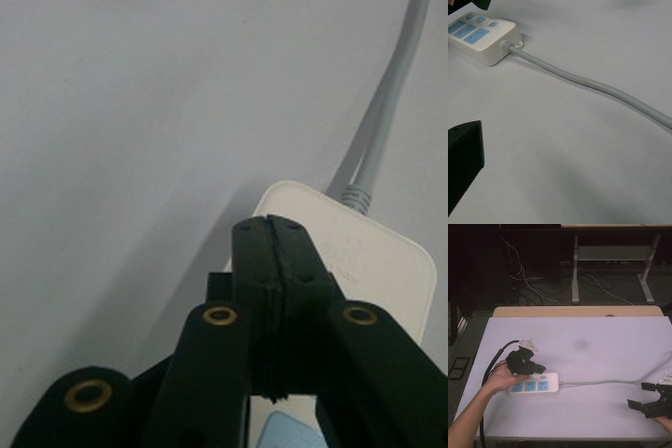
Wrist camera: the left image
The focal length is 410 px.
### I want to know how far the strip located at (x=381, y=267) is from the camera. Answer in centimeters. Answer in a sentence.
The strip located at (x=381, y=267) is at a depth of 14.5 centimeters.

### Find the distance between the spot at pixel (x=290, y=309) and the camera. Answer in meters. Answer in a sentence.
The spot at pixel (x=290, y=309) appears at a camera distance of 0.077 meters.

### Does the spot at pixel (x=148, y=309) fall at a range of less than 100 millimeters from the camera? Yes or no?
no

